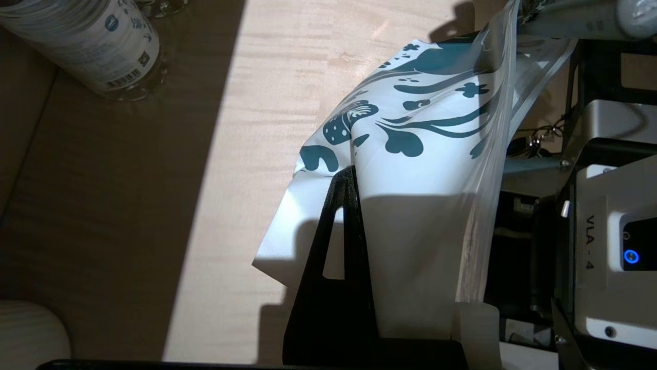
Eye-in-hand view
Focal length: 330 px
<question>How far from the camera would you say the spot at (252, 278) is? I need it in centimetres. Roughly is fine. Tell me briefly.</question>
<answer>The camera sees the spot at (252, 278) at a depth of 24 centimetres.</answer>
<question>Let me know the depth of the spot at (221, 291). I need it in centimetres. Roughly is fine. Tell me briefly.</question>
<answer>The spot at (221, 291) is at a depth of 24 centimetres.</answer>
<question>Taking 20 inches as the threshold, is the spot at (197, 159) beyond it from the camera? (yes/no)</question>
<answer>No</answer>
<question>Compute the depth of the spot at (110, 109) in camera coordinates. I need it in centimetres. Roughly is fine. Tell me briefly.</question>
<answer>Looking through the camera, the spot at (110, 109) is about 27 centimetres away.</answer>
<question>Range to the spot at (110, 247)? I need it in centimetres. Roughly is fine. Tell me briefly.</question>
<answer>The range from the camera to the spot at (110, 247) is 25 centimetres.</answer>
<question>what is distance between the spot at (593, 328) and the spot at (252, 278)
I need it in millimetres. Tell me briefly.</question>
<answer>distance from the spot at (593, 328) to the spot at (252, 278) is roughly 367 millimetres</answer>
